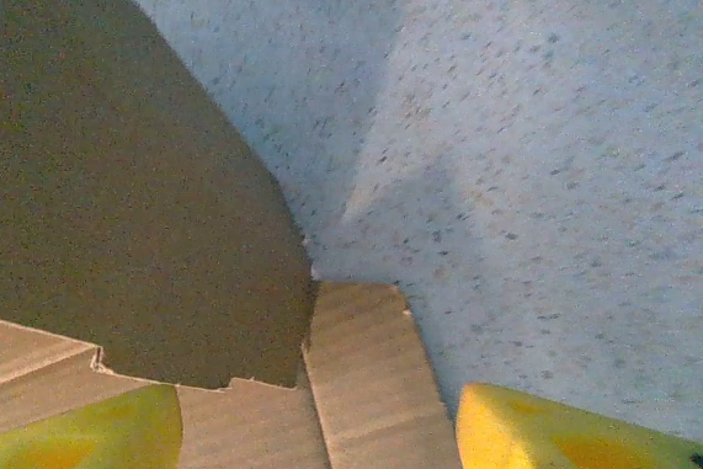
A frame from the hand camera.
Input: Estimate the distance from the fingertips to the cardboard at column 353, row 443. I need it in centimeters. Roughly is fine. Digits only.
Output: 10
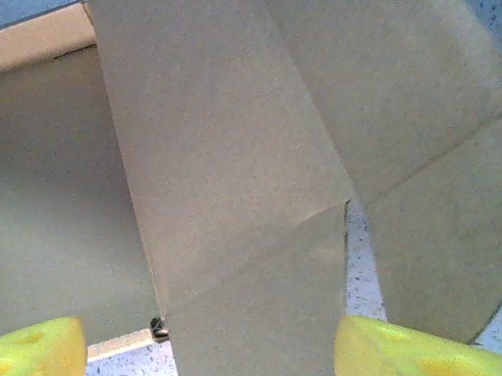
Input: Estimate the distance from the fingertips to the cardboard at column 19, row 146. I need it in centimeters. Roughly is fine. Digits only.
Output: 31
